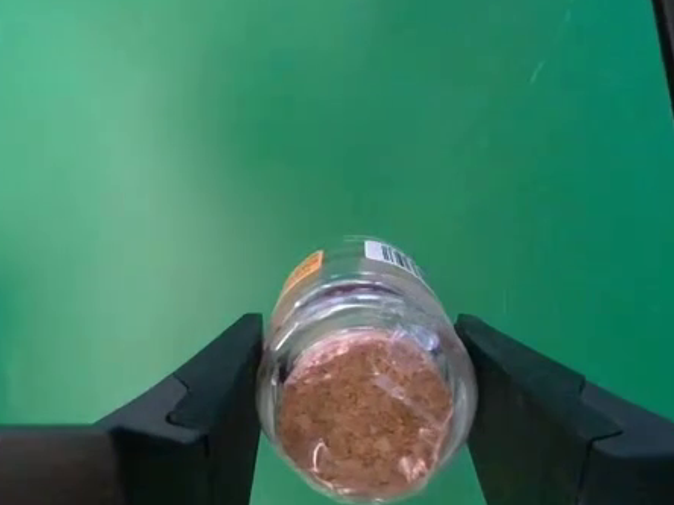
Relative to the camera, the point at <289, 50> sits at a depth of 0.196 meters.
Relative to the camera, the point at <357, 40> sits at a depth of 0.199 meters.
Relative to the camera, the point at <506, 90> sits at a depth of 0.202 meters.
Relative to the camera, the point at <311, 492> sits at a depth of 0.172 meters.
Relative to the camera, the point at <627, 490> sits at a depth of 0.054 meters.
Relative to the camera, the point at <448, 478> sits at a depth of 0.177 meters.
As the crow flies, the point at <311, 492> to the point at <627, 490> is 0.138 meters.
